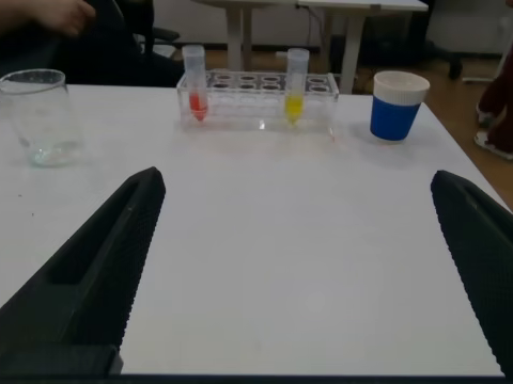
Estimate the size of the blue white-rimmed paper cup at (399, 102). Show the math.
True size ≈ 10.3 cm
Edges: (397, 139), (402, 71)
Size in the image = √((402 − 397)² + (139 − 71)²) = 68 px
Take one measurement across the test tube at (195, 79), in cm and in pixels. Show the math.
True size ≈ 10.9 cm
Edges: (193, 44), (198, 119)
Size in the image = √((198 − 193)² + (119 − 44)²) = 75 px
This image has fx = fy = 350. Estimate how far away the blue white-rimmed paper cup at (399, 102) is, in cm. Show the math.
Distance from the camera = focal length × true size / size in the image = 350 × 10.3 / 68 = 53.0 cm
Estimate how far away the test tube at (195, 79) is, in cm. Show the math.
Distance from the camera = focal length × true size / size in the image = 350 × 10.9 / 75 = 50.9 cm
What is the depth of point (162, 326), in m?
0.293
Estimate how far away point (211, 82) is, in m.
0.559
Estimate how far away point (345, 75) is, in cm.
181.8
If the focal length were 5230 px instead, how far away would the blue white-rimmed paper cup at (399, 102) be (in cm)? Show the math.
Distance from the camera = focal length × true size / size in the image = 5230 × 10.3 / 68 = 792.2 cm
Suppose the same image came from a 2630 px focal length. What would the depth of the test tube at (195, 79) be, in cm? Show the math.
Distance from the camera = focal length × true size / size in the image = 2630 × 10.9 / 75 = 382.2 cm
